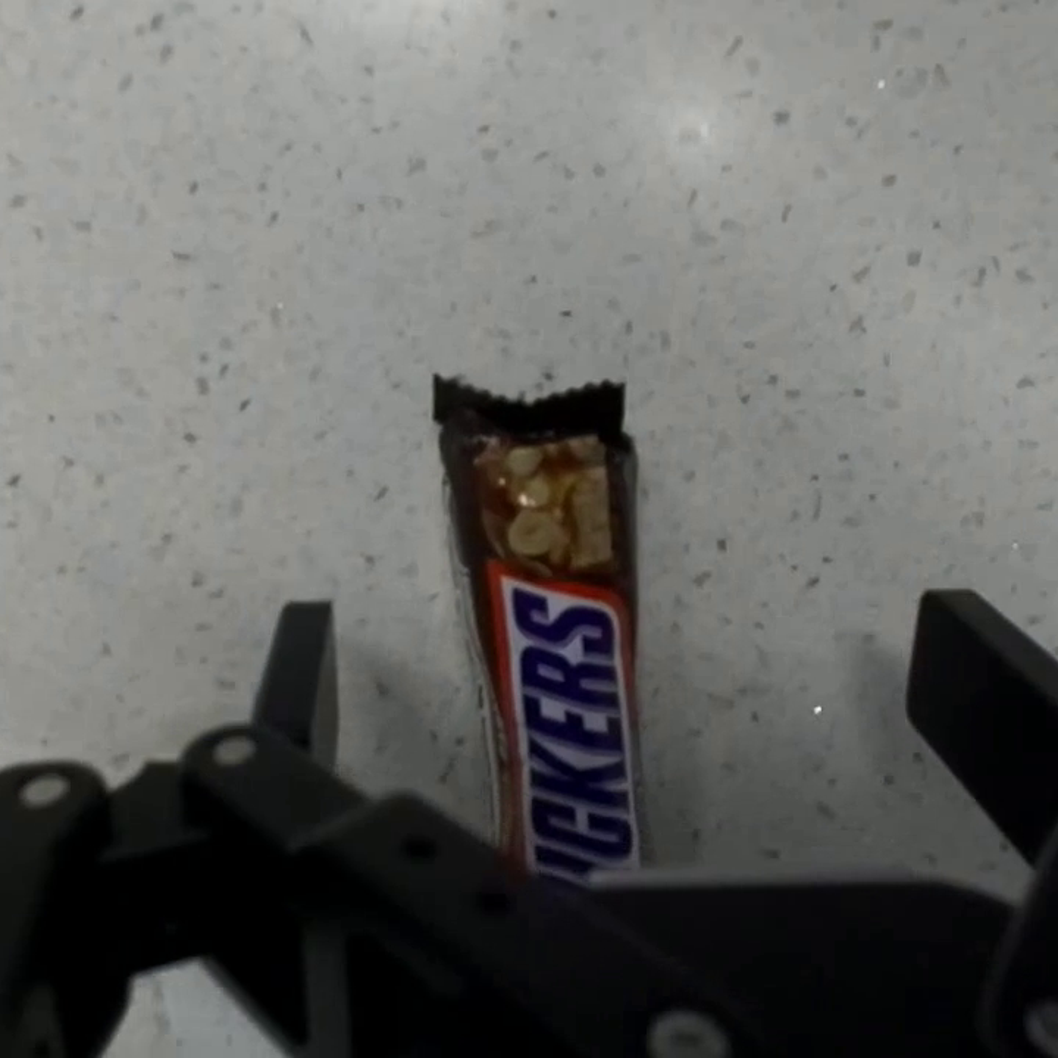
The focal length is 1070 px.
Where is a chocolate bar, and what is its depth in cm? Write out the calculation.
Pixel: (538, 453)
Edges: (473, 635), (633, 612)
Span in the image = √((633 - 473)² + (635 - 612)²) = 162 px
Actual span ≈ 2.8 cm
Distance from the camera = focal length · actual span / span in the image = 1070 · 2.8 / 162 = 18.5 cm
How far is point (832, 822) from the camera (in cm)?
21.0
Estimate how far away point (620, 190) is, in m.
0.19
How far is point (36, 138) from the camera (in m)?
0.19
